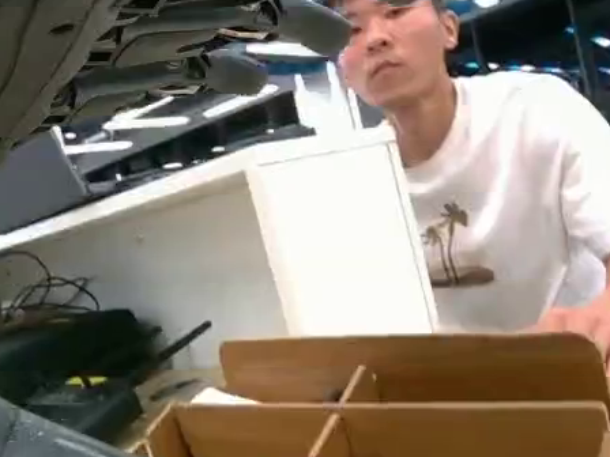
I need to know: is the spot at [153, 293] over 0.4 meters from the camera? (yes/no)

yes

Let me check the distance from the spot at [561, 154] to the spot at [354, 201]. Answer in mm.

387 millimeters

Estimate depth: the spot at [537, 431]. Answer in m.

0.182 meters

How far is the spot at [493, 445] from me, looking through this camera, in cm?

19.2 centimeters

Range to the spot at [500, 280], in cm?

87.5 centimeters

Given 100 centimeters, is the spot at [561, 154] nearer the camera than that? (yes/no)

yes

